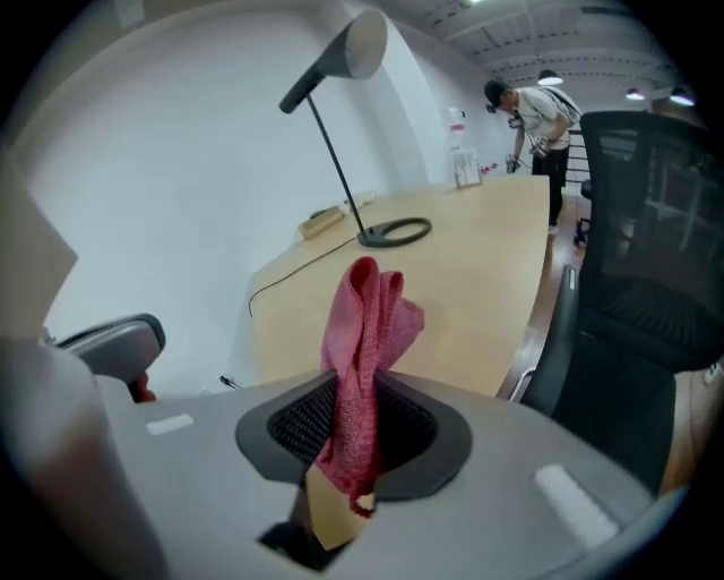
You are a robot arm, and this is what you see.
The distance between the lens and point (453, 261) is 24.8 cm.
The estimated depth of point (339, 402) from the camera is 8.9 cm.
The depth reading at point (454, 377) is 12.5 cm.
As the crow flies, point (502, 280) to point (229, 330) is 114.5 cm.
